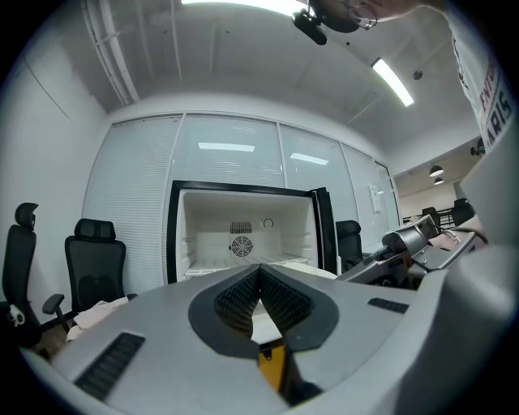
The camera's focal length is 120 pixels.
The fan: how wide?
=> It's about 0.076 m across.
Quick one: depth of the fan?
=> Close to 0.441 m.
